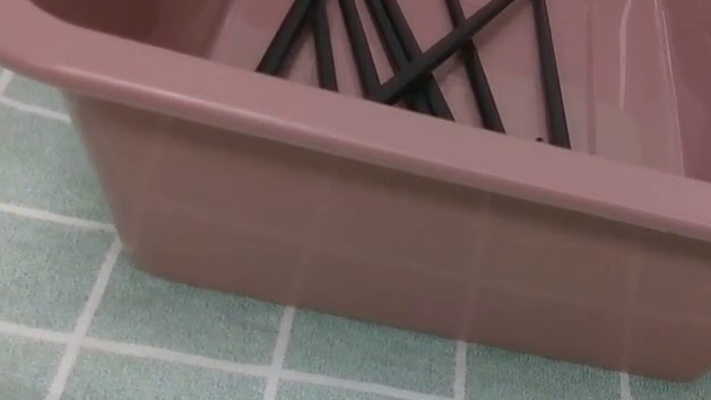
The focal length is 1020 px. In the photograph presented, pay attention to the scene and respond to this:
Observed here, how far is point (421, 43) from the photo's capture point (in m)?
0.416

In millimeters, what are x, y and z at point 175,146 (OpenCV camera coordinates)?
(-42, -12, 254)

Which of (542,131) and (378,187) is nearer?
(378,187)

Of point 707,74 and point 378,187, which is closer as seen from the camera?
point 378,187

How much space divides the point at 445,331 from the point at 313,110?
10.4 cm

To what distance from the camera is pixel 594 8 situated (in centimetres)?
46.6

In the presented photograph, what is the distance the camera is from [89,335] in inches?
11.66

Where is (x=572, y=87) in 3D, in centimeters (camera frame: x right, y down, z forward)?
(8.9, -4.7, 41.9)

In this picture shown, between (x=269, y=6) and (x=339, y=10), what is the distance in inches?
1.08

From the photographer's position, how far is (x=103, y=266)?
31.4 cm

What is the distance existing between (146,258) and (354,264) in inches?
2.45

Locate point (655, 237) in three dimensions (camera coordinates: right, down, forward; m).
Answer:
(0.073, 0.009, 0.244)

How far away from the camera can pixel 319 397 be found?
0.290 m

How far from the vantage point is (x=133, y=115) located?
9.71 inches

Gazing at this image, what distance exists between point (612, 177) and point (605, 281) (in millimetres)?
47

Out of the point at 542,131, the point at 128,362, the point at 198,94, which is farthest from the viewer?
the point at 542,131

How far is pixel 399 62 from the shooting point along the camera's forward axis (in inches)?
15.59

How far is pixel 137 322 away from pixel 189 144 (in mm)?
72

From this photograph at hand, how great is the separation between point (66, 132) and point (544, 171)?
0.608 feet

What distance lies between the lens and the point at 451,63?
0.410 meters

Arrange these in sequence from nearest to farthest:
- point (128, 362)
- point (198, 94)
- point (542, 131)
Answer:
point (198, 94) < point (128, 362) < point (542, 131)

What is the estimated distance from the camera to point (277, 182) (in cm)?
25.7

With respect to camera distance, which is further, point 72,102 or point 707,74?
point 707,74
